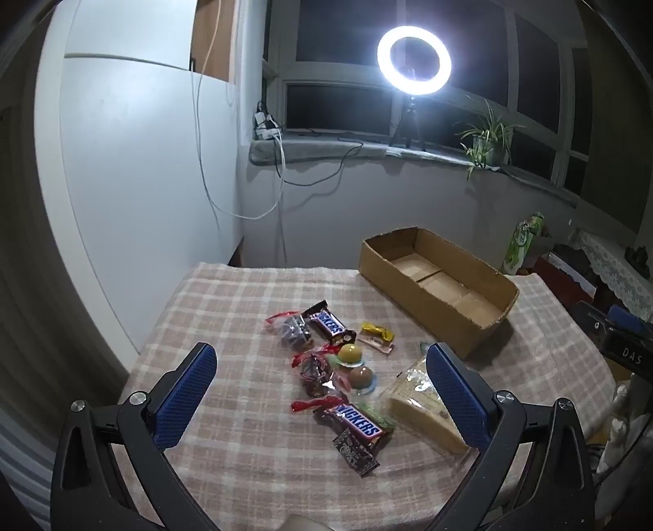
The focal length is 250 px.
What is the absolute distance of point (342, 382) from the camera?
0.863 ft

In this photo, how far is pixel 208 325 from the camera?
328 mm

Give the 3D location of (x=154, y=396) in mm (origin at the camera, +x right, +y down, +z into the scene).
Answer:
(-57, 42, 63)

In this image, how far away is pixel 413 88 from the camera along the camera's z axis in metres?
0.635

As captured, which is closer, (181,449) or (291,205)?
(181,449)

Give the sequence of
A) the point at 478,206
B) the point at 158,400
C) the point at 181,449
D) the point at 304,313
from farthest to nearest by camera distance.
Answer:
1. the point at 478,206
2. the point at 304,313
3. the point at 181,449
4. the point at 158,400

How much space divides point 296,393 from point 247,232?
2.286 ft

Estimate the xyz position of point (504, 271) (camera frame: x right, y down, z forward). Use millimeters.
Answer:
(821, 2, 913)

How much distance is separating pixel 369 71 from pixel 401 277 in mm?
1408

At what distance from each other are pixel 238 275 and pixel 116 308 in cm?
22.7

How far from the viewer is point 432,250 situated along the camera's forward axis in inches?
18.93

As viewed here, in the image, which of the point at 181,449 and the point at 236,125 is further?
the point at 236,125

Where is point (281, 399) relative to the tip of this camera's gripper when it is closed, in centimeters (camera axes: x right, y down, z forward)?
(-4.4, 10.4, 11.4)

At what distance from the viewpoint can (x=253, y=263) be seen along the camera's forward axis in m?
0.920

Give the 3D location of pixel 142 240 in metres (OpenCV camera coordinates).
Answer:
(-0.260, -0.044, 0.293)

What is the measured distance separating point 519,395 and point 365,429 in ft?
0.735

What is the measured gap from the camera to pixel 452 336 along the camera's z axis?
0.978 ft

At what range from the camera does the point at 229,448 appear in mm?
189

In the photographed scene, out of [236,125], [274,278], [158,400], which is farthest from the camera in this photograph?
[236,125]

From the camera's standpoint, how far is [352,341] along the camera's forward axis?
1.045ft

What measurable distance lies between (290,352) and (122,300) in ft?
0.776

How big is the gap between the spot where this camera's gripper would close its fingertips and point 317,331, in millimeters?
211

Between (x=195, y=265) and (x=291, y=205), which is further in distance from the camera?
(x=291, y=205)

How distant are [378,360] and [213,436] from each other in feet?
0.701

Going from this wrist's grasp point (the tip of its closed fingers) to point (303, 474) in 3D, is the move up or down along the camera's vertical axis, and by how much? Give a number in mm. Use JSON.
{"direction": "down", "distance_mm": 152}

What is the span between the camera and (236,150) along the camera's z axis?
26.61 inches

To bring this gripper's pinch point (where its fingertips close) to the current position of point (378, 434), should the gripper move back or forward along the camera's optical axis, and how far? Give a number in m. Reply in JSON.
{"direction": "forward", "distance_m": 0.066}
